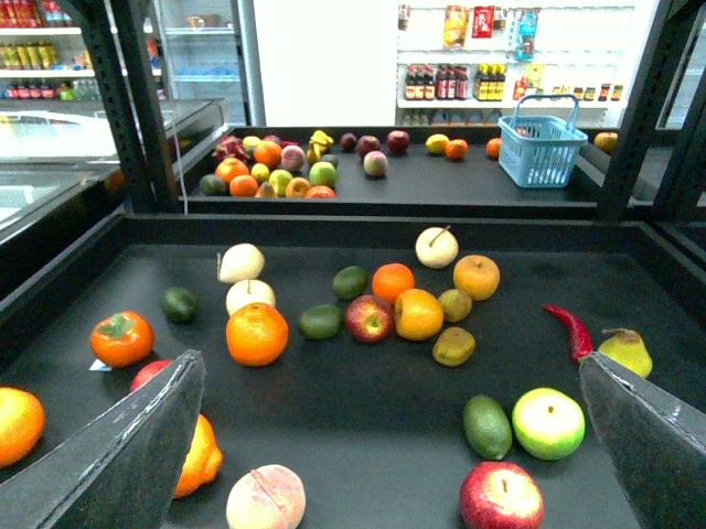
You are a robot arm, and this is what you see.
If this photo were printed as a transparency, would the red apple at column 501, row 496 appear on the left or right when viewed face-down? left
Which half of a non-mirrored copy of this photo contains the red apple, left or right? right
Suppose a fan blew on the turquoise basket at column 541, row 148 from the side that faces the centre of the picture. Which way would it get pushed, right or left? right
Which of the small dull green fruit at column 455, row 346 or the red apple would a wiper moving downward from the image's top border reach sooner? the small dull green fruit
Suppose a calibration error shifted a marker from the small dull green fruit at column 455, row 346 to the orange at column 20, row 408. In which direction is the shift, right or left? left
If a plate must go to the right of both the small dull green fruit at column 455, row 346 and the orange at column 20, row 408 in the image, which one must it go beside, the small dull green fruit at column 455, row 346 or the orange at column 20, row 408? the small dull green fruit
